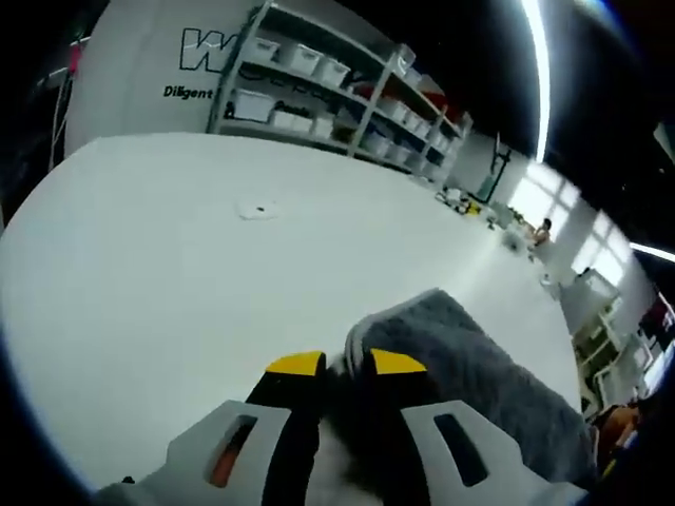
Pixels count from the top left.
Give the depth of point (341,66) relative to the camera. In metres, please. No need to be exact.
Somewhere near 1.62 metres.
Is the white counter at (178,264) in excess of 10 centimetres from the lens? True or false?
true
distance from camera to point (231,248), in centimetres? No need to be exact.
I'd estimate 21 centimetres.
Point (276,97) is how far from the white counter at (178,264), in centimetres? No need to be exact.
Estimated: 274 centimetres.
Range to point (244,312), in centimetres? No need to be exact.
About 15 centimetres.
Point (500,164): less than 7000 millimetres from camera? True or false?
true
